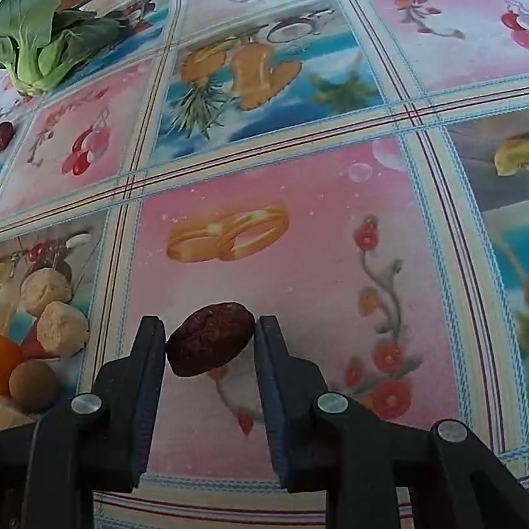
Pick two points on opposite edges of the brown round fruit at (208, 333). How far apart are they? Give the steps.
True span ≈ 1.9 cm
Opposite edges: (198, 310), (222, 365)
Apparent span = √((222 − 198)² + (365 − 310)²) = 60 px
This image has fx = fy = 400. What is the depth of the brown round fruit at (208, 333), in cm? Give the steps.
Depth = focal length × true span ÷ apparent span = 400 × 1.9 ÷ 60 = 12.7 cm
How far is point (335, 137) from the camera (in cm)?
17.0
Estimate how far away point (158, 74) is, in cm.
27.5
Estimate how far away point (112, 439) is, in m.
0.07
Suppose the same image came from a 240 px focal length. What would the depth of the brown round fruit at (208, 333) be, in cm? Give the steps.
Depth = focal length × true span ÷ apparent span = 240 × 1.9 ÷ 60 = 7.6 cm
